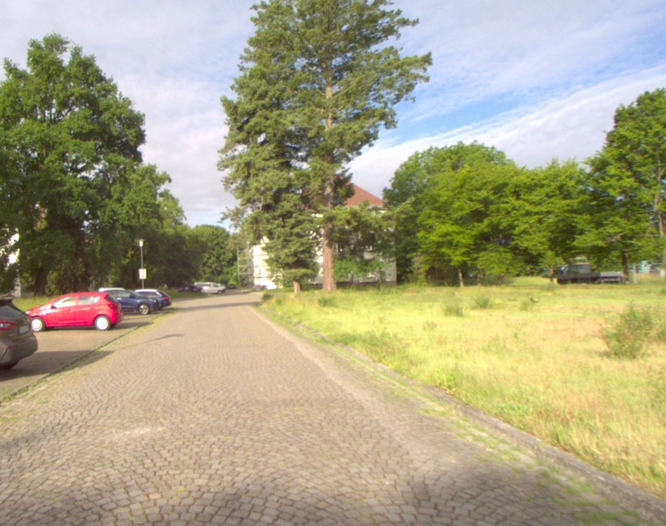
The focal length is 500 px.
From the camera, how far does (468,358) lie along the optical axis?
10.1m

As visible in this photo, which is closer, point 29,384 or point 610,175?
point 29,384

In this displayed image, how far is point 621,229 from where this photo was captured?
3279cm

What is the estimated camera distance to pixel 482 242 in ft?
169

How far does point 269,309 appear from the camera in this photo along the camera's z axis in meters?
28.9

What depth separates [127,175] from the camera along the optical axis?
47.2 metres

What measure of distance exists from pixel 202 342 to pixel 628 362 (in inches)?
369

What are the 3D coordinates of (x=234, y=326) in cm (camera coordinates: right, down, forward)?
(-370, 230, 1781)

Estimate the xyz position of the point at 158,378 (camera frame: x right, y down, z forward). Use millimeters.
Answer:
(-3127, 2057, 8409)

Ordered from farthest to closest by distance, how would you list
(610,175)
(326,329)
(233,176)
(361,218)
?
(233,176) → (361,218) → (610,175) → (326,329)

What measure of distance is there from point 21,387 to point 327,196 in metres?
34.7

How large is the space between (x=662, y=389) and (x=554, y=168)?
1601 inches

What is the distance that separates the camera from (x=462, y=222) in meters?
50.8

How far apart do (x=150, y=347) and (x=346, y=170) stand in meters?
31.4

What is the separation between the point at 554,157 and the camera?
45545 mm

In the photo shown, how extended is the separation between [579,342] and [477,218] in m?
39.2

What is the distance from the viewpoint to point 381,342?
1095 centimetres

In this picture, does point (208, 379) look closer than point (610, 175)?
Yes

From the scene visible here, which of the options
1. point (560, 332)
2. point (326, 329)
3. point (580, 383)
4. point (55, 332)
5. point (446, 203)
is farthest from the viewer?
point (446, 203)

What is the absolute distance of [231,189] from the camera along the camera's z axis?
46.0 metres

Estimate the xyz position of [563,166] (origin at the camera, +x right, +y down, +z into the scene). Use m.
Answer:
(16.68, -7.34, 45.04)

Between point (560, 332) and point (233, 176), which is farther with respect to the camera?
point (233, 176)

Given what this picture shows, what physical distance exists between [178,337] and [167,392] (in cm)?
815
